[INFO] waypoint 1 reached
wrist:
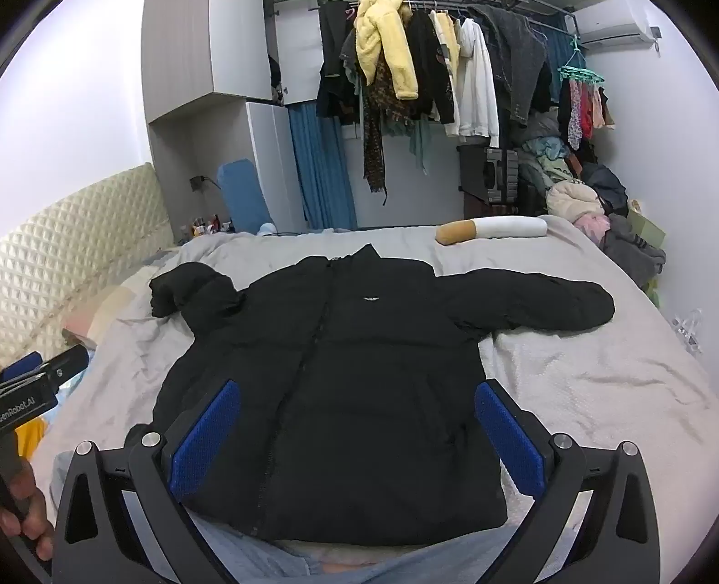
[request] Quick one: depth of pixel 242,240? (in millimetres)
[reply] ~1140 millimetres
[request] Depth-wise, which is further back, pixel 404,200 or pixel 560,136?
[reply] pixel 404,200
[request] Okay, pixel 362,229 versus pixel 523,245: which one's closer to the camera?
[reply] pixel 523,245
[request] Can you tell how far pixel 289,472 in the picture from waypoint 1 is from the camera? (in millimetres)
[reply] ~267 millimetres
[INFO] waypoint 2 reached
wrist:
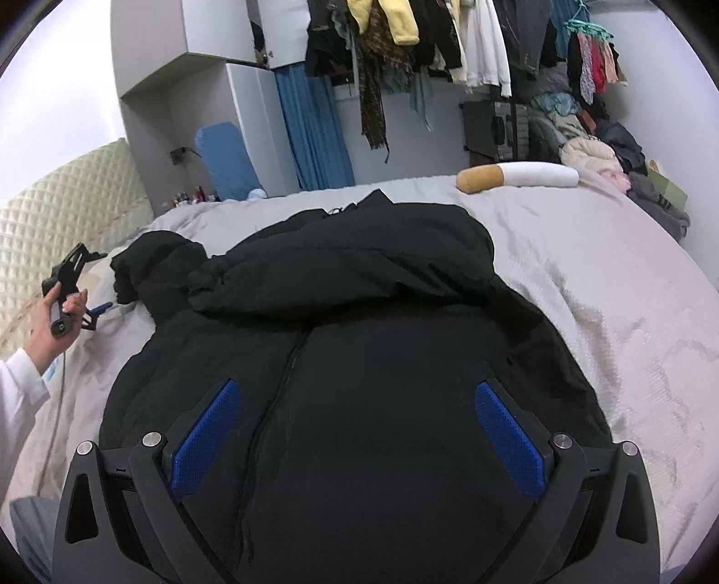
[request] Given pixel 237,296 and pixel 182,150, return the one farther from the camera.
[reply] pixel 182,150
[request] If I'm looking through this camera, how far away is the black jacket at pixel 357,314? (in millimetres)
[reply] ~314 millimetres
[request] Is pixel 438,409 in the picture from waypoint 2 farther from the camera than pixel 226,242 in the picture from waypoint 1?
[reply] nope
